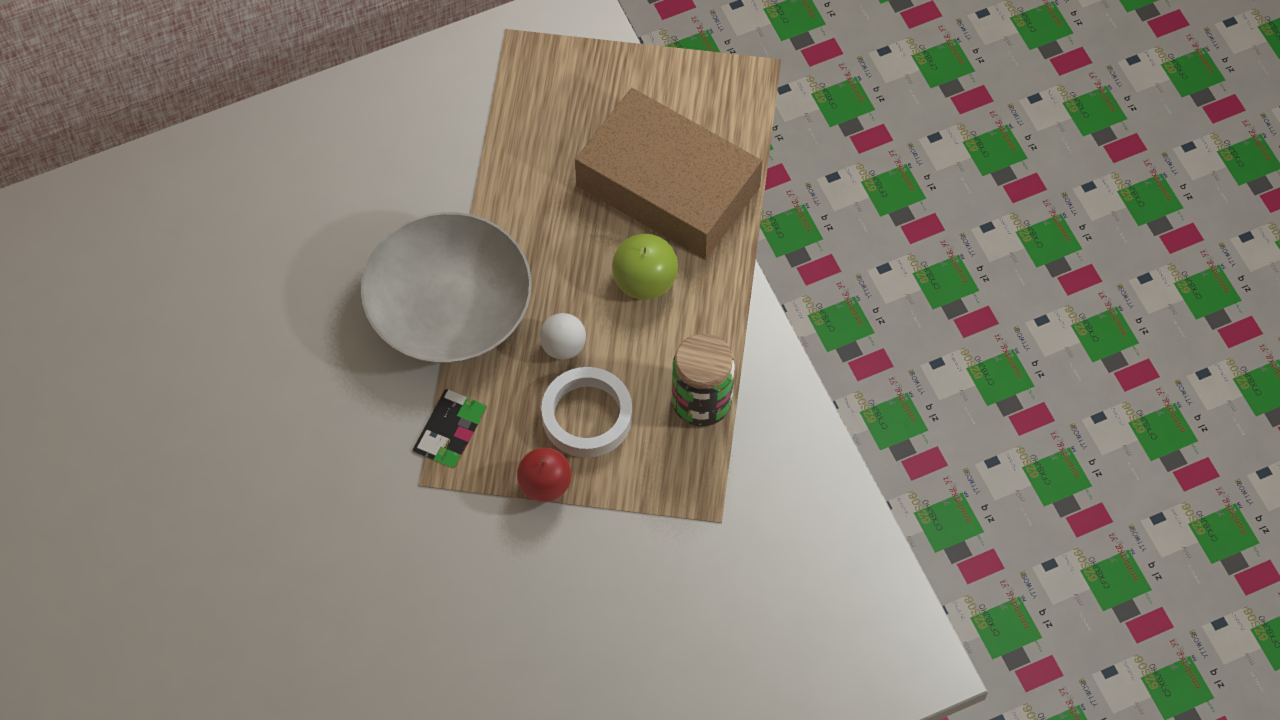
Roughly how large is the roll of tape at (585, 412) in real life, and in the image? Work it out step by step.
Physical span ≈ 10.0 cm
Edges: (542, 412), (631, 412)
Apparent span = 631 - 542 = 89 px
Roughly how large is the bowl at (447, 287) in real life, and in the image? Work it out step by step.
Physical span ≈ 19.5 cm
Edges: (361, 287), (530, 287)
Apparent span = 530 - 361 = 169 px
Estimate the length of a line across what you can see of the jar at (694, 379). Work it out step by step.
Physical span ≈ 6.7 cm
Edges: (672, 379), (733, 379)
Apparent span = 733 - 672 = 61 px
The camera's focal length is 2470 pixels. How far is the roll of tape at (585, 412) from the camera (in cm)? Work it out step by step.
Depth = focal length × physical span / apparent span = 2470 × 10.0 / 89 = 277.5 cm
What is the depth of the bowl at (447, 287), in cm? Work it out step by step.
Depth = focal length × physical span / apparent span = 2470 × 19.5 / 169 = 285.0 cm
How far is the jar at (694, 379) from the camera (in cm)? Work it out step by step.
Depth = focal length × physical span / apparent span = 2470 × 6.7 / 61 = 271.3 cm
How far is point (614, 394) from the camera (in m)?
2.805
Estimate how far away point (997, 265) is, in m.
3.687
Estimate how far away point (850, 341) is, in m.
3.630
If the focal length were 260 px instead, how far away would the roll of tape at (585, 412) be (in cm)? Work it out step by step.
Depth = focal length × physical span / apparent span = 260 × 10.0 / 89 = 29.2 cm
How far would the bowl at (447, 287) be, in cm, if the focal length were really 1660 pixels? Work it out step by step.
Depth = focal length × physical span / apparent span = 1660 × 19.5 / 169 = 191.5 cm
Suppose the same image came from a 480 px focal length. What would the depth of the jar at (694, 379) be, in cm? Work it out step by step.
Depth = focal length × physical span / apparent span = 480 × 6.7 / 61 = 52.7 cm
